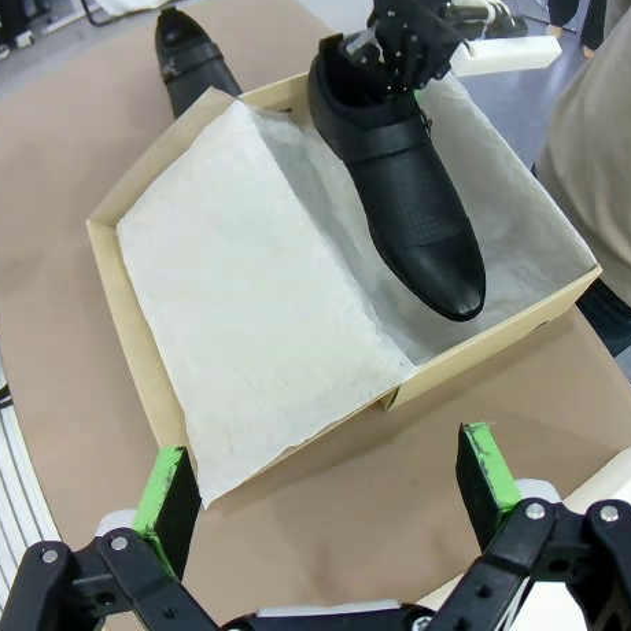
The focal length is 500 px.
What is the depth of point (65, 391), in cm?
47.2
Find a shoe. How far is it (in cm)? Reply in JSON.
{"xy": [376, 131], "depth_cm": 36.7}
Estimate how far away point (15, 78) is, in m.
2.02
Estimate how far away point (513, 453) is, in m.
0.44
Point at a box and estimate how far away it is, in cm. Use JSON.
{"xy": [287, 95], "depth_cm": 48.9}
